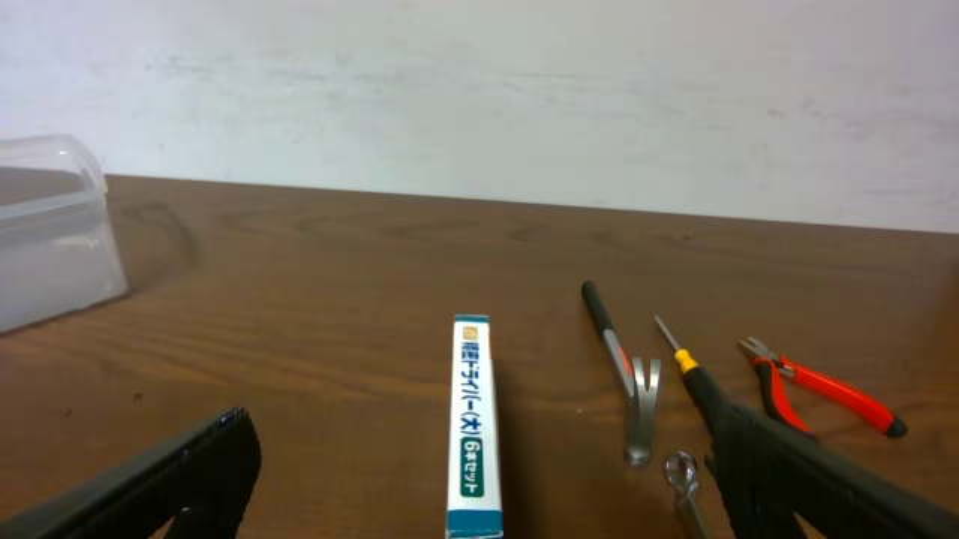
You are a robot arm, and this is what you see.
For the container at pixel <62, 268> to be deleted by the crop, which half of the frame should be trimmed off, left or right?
Left.
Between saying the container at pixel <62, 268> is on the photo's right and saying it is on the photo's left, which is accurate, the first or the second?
The second.
